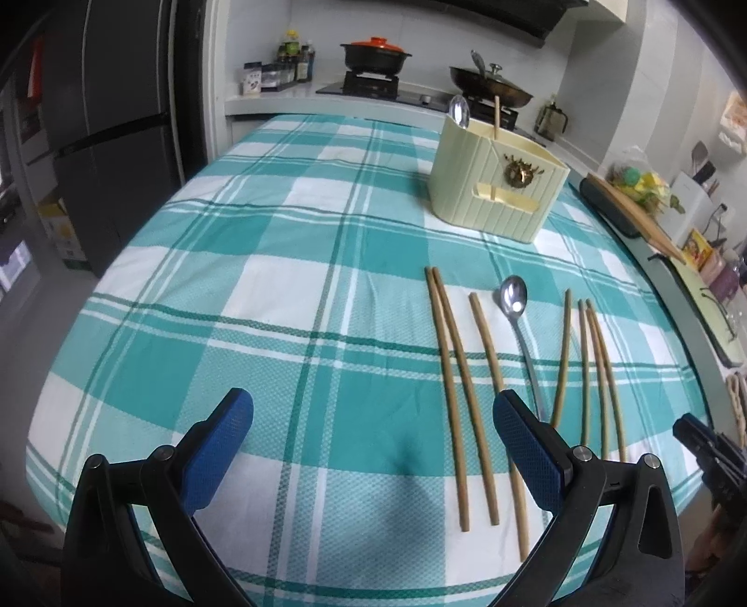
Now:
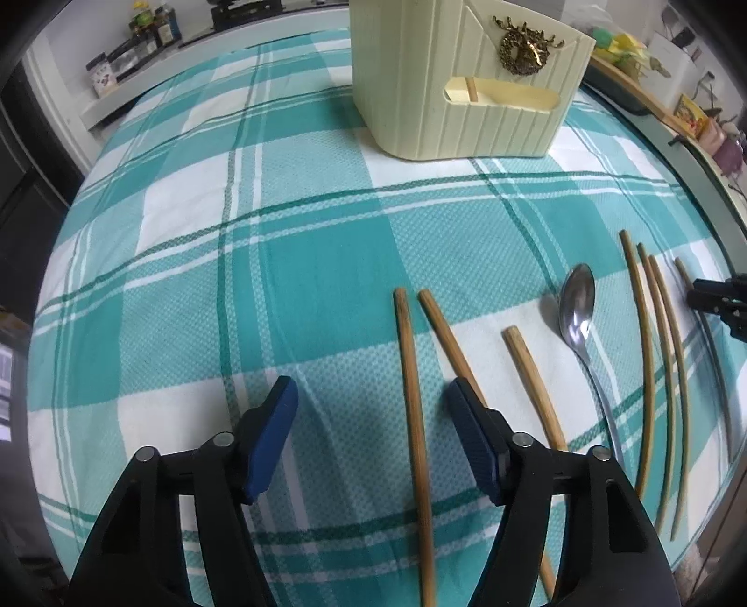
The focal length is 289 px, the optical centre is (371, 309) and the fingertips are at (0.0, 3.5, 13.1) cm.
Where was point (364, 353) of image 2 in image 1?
[402, 279]
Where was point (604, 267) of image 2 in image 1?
[543, 298]
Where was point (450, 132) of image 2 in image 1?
[471, 212]
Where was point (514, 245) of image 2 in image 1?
[487, 269]
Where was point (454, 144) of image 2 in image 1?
[472, 219]
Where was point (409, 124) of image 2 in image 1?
[450, 203]
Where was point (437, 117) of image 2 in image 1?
[466, 202]
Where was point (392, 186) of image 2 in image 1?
[434, 230]
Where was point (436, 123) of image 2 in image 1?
[464, 205]
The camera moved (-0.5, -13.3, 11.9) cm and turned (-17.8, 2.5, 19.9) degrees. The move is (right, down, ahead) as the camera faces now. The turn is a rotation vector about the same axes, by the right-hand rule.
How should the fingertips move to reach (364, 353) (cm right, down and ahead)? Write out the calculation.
Match in image 1: (402, 279)
Lens distortion: small
With the camera's turn undone = (402, 279) rotated by (17.8, -2.5, -19.9) degrees = (362, 176)
Shift in y = 176 - 353 = -177 px
Pixels from centre = 176 - 309 = -133 px
Depth = (focal length × move down - pixels from centre × move ahead) / shift = (289 × (-13.3) - (-133) × 11.9) / (-177) = (-3843.7 - (-1582.7)) / (-177) = -2261 / (-177) = 12.8 cm
Right of the camera = (x - centre x) × depth / focal length = (364 - 371) × 12.8 / 289 = -0.3 cm
Down from the camera = (y - centre y) × depth / focal length = (353 - 309) × 12.8 / 289 = 1.9 cm
From the fingertips = (right, down, depth) - fingertips = (-0.3, 1.9, 12.8) - (0.0, 3.5, 13.1) = (-0.3, -1.6, -0.3) cm
If I closed now, would that point be between the fingertips? maybe
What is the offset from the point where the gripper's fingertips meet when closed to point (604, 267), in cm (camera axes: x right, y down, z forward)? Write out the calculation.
Match in image 1: (543, 298)
Lens distortion: large, but it mostly cancels out here
With the camera's turn undone = (543, 298) rotated by (17.8, -2.5, -19.9) degrees = (511, 145)
Shift in y = 145 - 267 = -122 px
Pixels from centre = 145 - 309 = -164 px
Depth = (focal length × move down - pixels from centre × move ahead) / shift = (289 × (-13.3) - (-164) × 11.9) / (-122) = (-3843.7 - (-1951.6)) / (-122) = -1892.1 / (-122) = 15.5 cm
Right of the camera ≈ 16.8 cm
Down from the camera ≈ -3.0 cm
From the fingertips = (right, down, depth) - fingertips = (16.8, -3.0, 15.5) - (0.0, 3.5, 13.1) = (16.8, -6.5, 2.4) cm
If I closed now, would that point be between the fingertips? no
